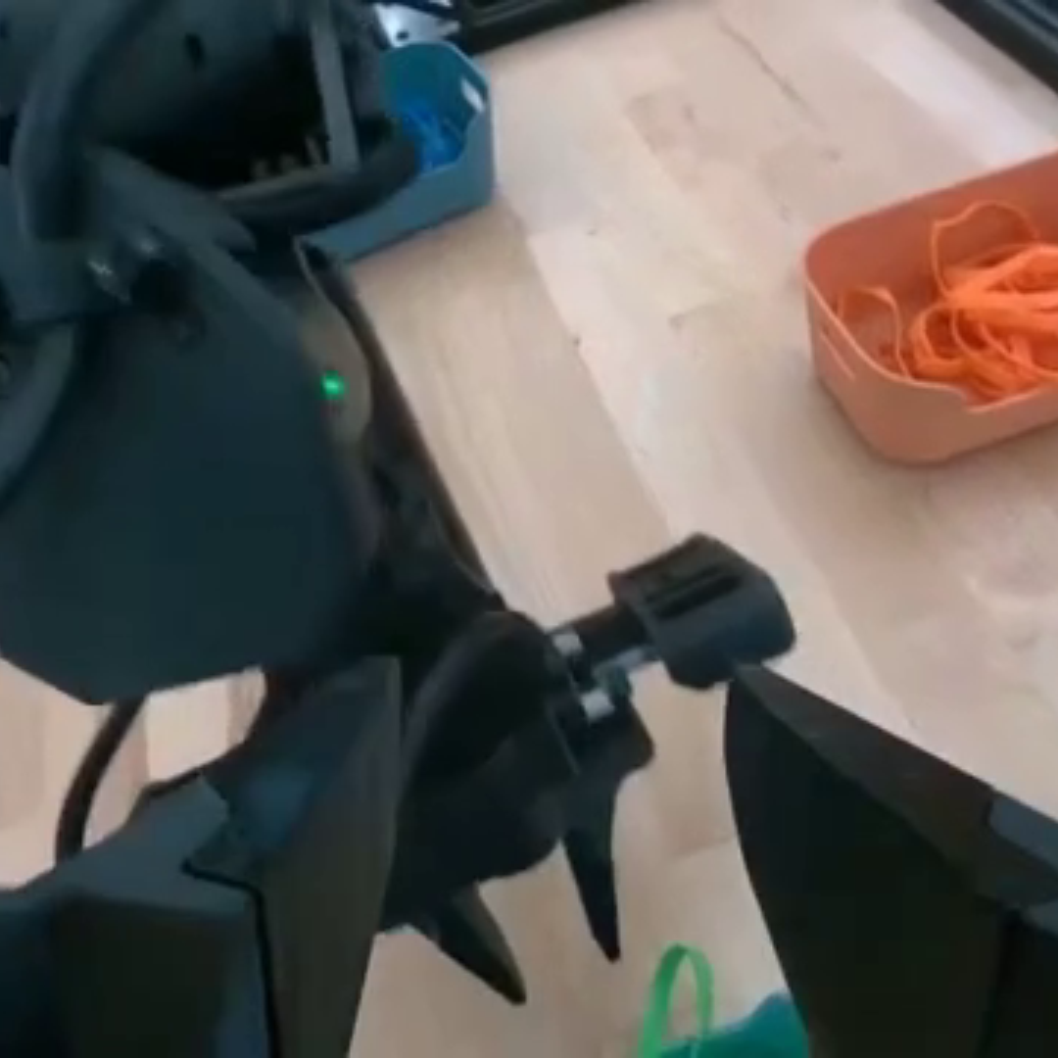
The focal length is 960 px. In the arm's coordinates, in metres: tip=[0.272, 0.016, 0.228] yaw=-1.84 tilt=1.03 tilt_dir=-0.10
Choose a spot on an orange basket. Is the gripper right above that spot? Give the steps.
Orange basket: pixel (921, 398)
Where the gripper would land: (722, 1045)
Error right in the image: about 0.105 m
Error up in the image: about 0.203 m
Image right, in the arm's axes = (cos(yaw), sin(yaw)) = (cos(-1.84), sin(-1.84)) = (-0.266, -0.964)
Image up, in the arm's axes = (-sin(yaw), cos(yaw)) = (0.964, -0.266)
Move = error right * image right + error up * image up = 0.105 * (-0.266, -0.964) + 0.203 * (0.964, -0.266) = (0.168, -0.155) m
Goal = tip + move = (0.272, 0.016) + (0.168, -0.155) = (0.440, -0.139) m
Length of the move = sqrt(0.168^2 + (-0.155)^2) = 0.229 m
Lined up (within 0.02 m)? 0.229 >= 0.02, so no
